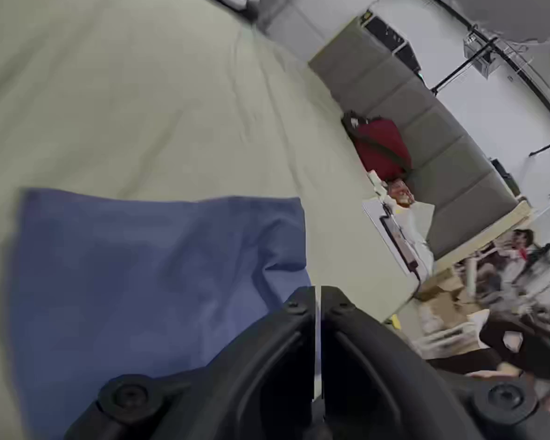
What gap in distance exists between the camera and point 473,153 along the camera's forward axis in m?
0.707

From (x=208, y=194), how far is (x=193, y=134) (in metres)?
0.090

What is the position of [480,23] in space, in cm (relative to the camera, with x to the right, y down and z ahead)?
(103.3, -97.6, 79.2)

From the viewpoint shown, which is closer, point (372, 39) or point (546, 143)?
point (372, 39)

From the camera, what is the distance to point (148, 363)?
0.501 ft

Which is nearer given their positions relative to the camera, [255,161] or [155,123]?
[155,123]

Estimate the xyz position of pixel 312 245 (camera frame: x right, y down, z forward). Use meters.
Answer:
(0.053, 0.037, 0.380)

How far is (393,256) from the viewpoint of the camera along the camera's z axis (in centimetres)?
57.5

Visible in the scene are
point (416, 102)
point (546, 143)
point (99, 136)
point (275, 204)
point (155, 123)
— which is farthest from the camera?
point (546, 143)

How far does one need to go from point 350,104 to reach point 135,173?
100.1cm

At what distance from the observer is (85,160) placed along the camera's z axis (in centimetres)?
19.7

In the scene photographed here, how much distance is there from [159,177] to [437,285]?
2.020 meters

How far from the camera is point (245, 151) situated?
1.274ft

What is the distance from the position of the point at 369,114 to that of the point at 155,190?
0.949 meters

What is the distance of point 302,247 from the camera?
0.340 meters

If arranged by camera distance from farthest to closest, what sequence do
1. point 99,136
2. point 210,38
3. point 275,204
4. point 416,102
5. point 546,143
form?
point 546,143
point 416,102
point 210,38
point 275,204
point 99,136

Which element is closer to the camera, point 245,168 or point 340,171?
point 245,168

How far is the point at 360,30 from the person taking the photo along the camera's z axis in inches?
38.47

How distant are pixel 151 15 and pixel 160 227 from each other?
18.71 inches

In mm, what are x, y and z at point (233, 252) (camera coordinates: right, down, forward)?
(-42, 33, 268)

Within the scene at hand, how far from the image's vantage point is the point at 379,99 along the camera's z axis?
92.4 centimetres

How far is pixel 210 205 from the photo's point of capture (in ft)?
0.914

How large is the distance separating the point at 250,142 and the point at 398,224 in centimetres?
50.8
